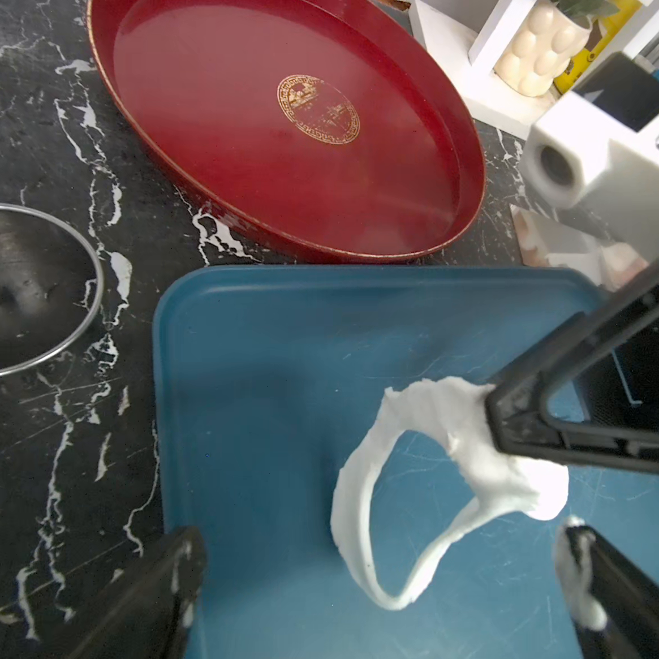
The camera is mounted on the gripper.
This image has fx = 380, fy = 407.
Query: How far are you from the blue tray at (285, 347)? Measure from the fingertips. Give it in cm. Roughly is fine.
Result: about 14 centimeters
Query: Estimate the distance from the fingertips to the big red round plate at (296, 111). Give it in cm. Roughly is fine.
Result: about 30 centimeters
